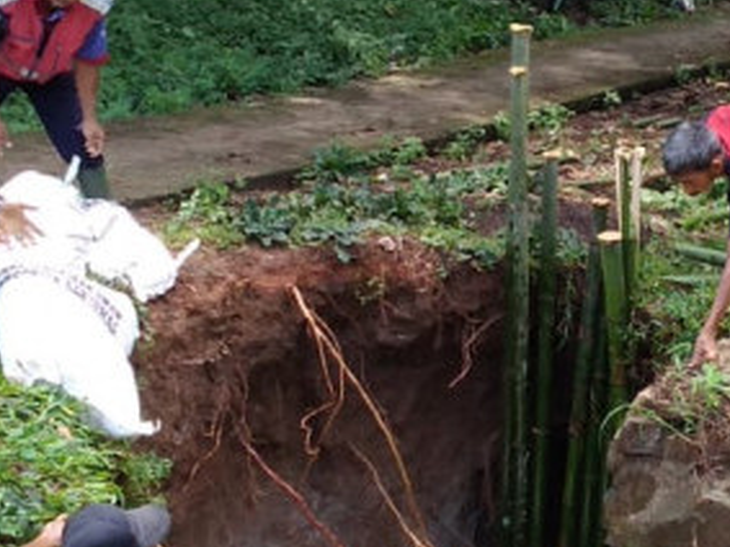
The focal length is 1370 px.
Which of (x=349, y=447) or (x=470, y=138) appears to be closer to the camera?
(x=349, y=447)

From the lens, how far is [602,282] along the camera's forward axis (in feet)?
18.2

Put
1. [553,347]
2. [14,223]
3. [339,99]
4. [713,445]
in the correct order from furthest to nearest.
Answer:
[339,99] → [553,347] → [14,223] → [713,445]

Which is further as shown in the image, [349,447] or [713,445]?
[349,447]

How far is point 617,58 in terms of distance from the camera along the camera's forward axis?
10660 mm

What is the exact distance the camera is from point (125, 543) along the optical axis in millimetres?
3156

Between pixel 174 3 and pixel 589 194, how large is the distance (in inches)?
203

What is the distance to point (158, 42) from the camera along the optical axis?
34.0ft

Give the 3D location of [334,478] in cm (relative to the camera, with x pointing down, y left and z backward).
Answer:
(97, 14, -654)

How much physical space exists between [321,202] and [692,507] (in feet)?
9.60

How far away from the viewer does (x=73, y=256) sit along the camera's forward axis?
5.36m

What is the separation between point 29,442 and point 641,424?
1956 mm

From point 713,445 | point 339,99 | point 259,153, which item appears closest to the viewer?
point 713,445

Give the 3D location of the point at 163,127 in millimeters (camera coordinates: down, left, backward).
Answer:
(-880, 1199, -8614)

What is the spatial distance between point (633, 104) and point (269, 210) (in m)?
4.00

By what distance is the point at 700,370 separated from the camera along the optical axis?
4.65m

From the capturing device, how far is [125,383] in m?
4.93

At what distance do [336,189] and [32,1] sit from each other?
5.95 ft

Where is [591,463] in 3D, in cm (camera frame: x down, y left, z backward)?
(81, -96, -574)

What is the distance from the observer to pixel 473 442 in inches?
267

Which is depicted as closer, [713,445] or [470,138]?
[713,445]

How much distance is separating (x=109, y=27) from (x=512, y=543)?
231 inches

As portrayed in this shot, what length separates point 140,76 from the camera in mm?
9571
